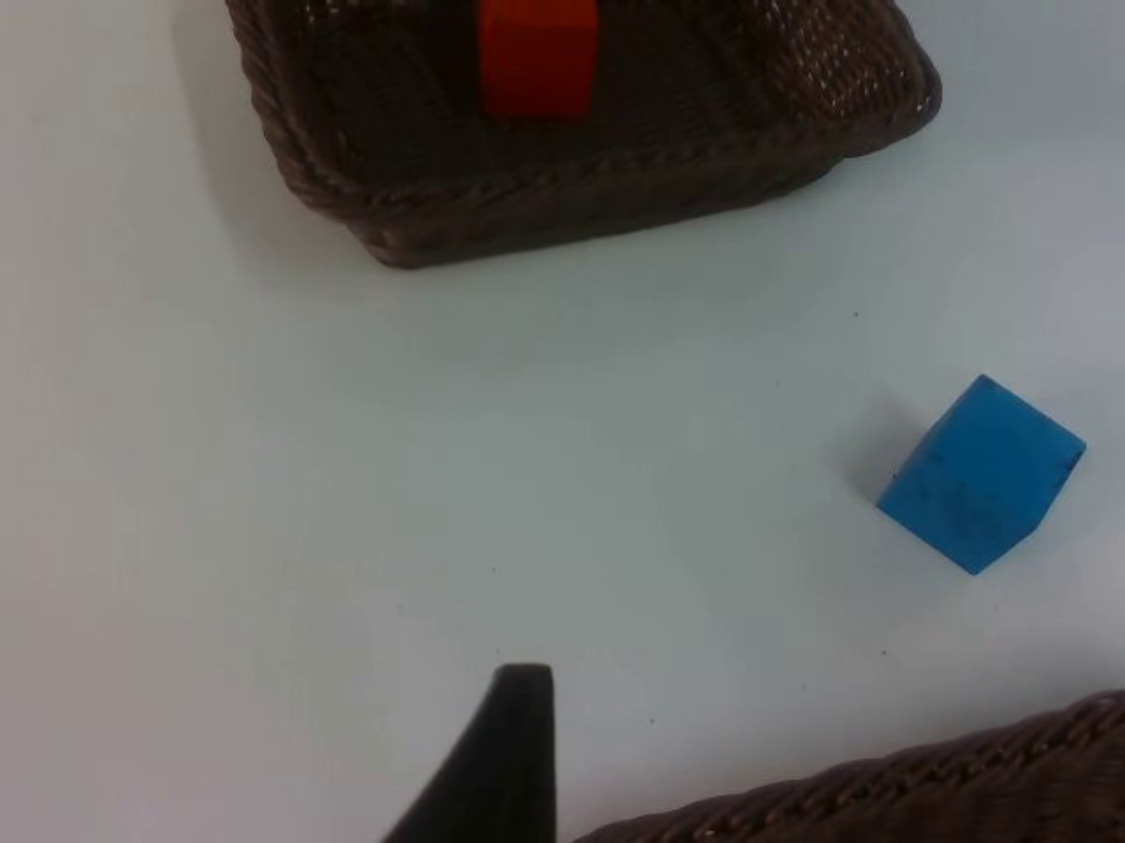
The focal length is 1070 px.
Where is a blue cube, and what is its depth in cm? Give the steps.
Pixel: (978, 475)
Edge pixels: (933, 546), (1033, 406)
Span in the image = sqrt((1033 - 933)**2 + (546 - 406)**2) = 172 px
Real span ~ 6.8 cm
Depth = focal length * real span / span in the image = 1070 * 6.8 / 172 = 42.3 cm
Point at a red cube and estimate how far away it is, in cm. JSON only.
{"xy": [537, 55], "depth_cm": 47.6}
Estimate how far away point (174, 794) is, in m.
0.362
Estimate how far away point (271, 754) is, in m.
0.373
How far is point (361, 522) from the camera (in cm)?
41.9
